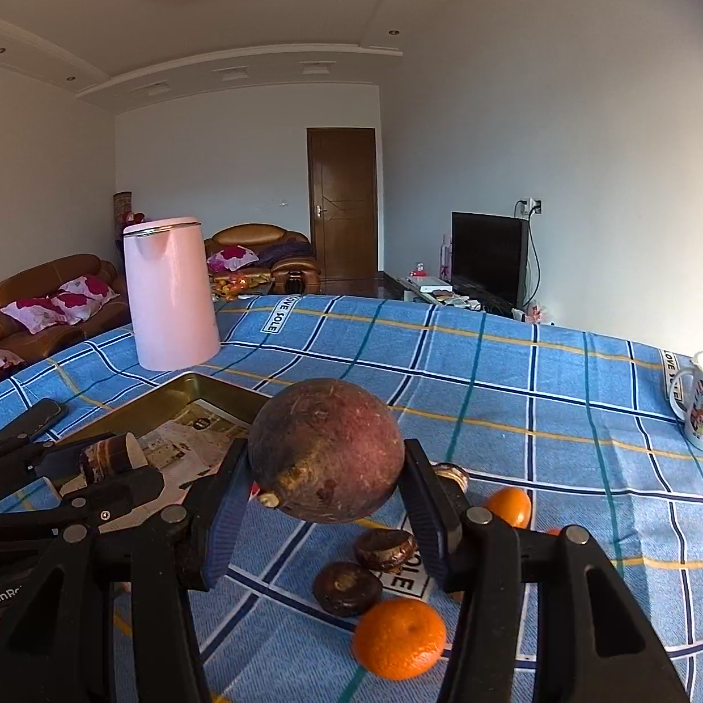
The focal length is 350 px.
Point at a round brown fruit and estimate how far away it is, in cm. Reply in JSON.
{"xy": [326, 448], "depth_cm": 8.8}
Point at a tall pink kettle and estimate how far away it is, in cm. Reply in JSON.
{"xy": [172, 312], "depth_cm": 45.2}
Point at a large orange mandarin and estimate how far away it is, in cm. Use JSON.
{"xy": [509, 504], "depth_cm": 19.4}
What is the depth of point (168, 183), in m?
3.676
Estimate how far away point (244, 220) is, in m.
3.998
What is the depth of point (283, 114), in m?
3.541
